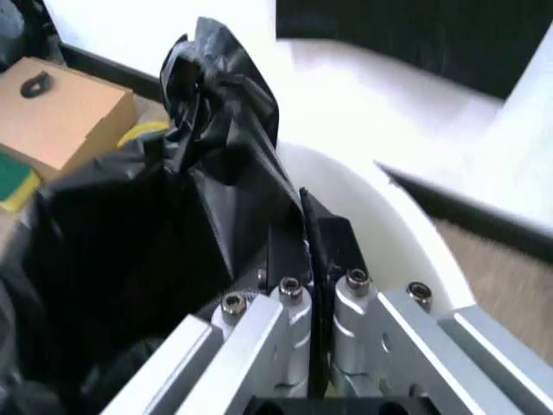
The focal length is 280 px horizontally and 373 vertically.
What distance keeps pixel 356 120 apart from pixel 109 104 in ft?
1.588

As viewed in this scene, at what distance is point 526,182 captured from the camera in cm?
39.9

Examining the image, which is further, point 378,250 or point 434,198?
point 434,198

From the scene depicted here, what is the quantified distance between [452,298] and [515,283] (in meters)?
0.415

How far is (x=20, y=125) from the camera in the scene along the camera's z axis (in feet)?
1.763

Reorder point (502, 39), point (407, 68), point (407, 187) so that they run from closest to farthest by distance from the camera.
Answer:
1. point (502, 39)
2. point (407, 68)
3. point (407, 187)

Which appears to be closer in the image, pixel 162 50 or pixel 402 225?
pixel 402 225

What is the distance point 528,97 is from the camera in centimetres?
34.4

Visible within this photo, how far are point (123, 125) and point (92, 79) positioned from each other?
0.115 m

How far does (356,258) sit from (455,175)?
0.431 m

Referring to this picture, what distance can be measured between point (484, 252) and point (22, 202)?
827 millimetres

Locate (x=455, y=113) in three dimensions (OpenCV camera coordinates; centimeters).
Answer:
(25.2, -9.9, 39.1)

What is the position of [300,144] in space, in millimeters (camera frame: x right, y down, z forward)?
(20, -38, 224)

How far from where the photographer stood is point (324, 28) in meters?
0.382

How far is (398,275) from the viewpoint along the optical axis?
0.645 ft

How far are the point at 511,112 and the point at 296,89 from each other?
11.82 inches

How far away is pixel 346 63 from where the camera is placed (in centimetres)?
41.8

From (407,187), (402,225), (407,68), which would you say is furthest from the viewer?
(407,187)

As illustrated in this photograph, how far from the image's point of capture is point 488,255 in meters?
0.476

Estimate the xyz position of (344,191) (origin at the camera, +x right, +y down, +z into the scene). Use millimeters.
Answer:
(53, -10, 216)

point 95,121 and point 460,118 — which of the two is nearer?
point 460,118

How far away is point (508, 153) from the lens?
0.389 metres

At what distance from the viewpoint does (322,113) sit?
484 mm
